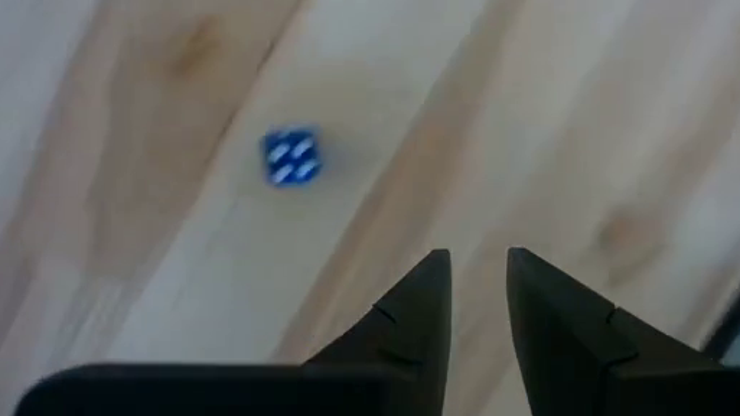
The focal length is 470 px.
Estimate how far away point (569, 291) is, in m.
0.082
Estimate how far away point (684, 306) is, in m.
0.230
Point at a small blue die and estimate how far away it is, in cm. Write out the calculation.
Location: (292, 158)
Opposite edges: (287, 128), (296, 184)
Size in pixels = √((296 − 287)² + (184 − 128)²) = 57 px
True size ≈ 1.7 cm
Depth = focal length × true size / size in pixels = 470 × 1.7 / 57 = 14.0 cm
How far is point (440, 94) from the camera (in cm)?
15.7
